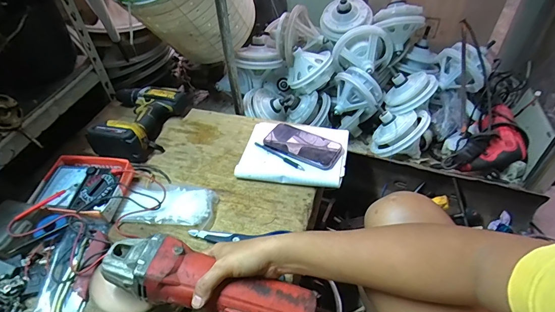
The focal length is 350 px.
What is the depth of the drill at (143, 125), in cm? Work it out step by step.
Endpoints: (85, 136), (190, 97)
Physical span ≈ 26.5 cm
Span in the image = √((190 - 85)² + (136 - 97)²) = 112 px
Depth = focal length · physical span / span in the image = 350 · 26.5 / 112 = 82.8 cm
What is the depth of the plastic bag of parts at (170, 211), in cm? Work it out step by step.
Endpoints: (122, 202), (214, 209)
Physical span ≈ 18.2 cm
Span in the image = √((214 - 122)² + (209 - 202)²) = 92 px
Depth = focal length · physical span / span in the image = 350 · 18.2 / 92 = 69.2 cm
